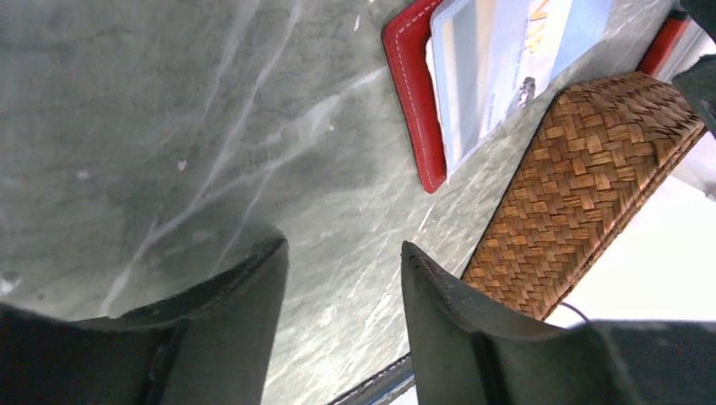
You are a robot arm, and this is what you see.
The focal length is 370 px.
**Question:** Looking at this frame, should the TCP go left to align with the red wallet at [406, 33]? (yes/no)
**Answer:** No.

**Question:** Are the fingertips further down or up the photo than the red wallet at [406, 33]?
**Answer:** Down.

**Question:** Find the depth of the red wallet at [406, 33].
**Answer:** 12.0 cm.

